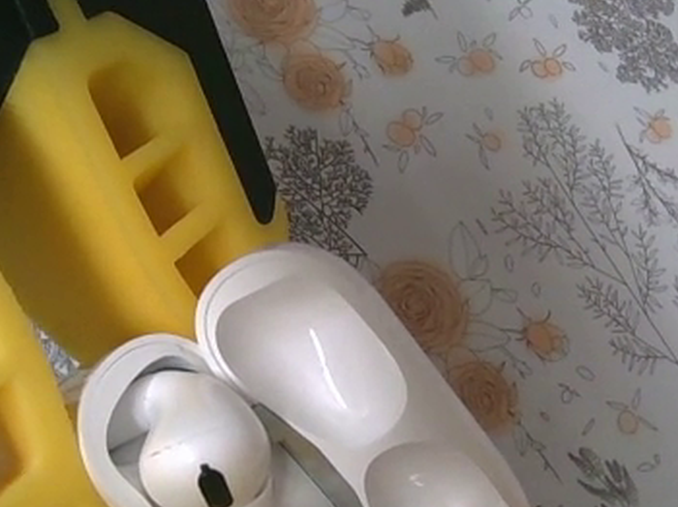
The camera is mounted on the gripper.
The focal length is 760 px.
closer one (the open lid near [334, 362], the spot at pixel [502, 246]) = open lid near [334, 362]
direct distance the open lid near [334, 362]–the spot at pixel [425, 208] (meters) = 0.23
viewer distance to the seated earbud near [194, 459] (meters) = 0.08
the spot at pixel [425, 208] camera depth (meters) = 0.32
